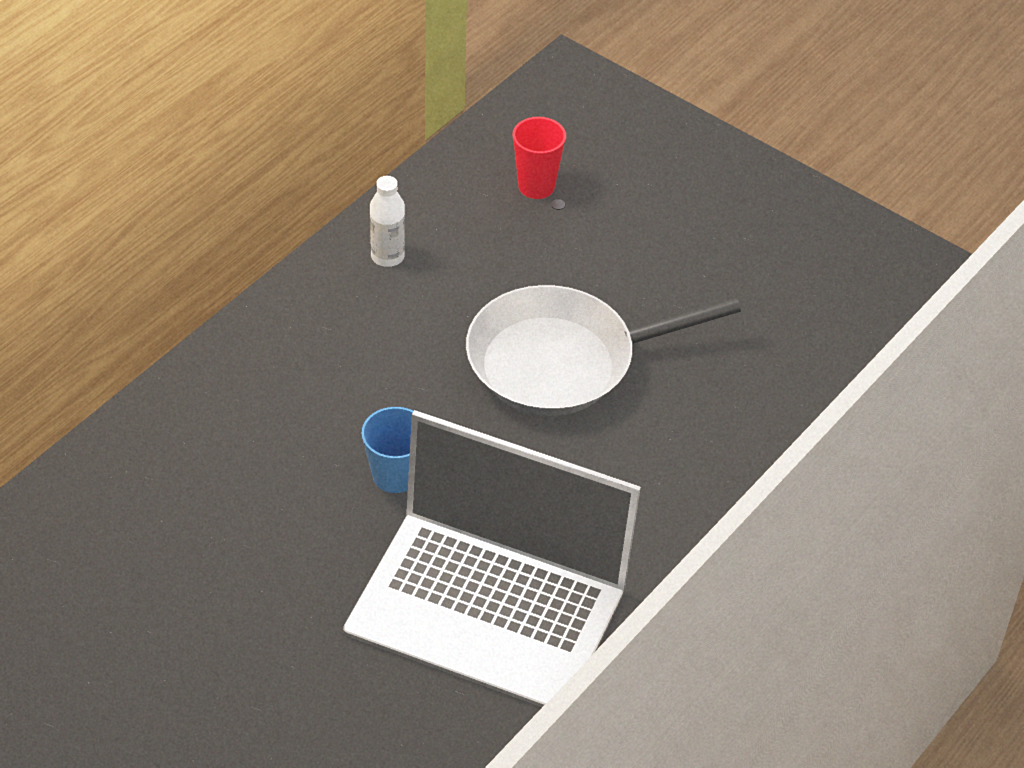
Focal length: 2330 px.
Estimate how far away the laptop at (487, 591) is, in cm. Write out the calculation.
Actual size ≈ 30.8 cm
Endpoints: (459, 676), (535, 452)
Size in pixels = sqrt((535 - 459)^2 + (676 - 452)^2) = 237 px
Distance from the camera = focal length * actual size / size in pixels = 2330 * 30.8 / 237 = 302.8 cm
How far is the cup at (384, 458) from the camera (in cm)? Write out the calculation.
Actual size ≈ 11.5 cm
Endpoints: (382, 489), (388, 407)
Size in pixels = sqrt((388 - 382)^2 + (489 - 407)^2) = 82 px
Distance from the camera = focal length * actual size / size in pixels = 2330 * 11.5 / 82 = 326.8 cm
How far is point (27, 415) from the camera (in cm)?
373.8
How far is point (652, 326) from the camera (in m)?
3.39
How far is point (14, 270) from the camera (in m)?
3.52
